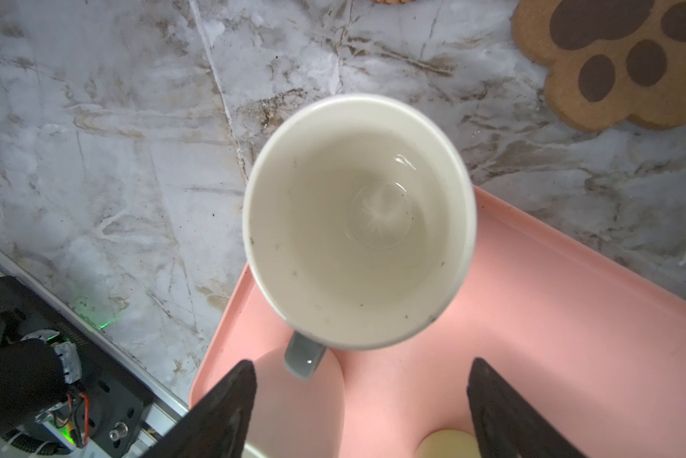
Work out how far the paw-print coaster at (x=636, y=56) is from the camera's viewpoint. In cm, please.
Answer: 15.2
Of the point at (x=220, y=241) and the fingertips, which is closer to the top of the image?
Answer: the point at (x=220, y=241)
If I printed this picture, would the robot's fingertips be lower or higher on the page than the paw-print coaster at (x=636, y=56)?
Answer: lower
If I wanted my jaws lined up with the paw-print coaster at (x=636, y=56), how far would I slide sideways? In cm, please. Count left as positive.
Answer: -16.4
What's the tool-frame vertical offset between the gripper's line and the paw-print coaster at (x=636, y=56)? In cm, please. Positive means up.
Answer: 10.2
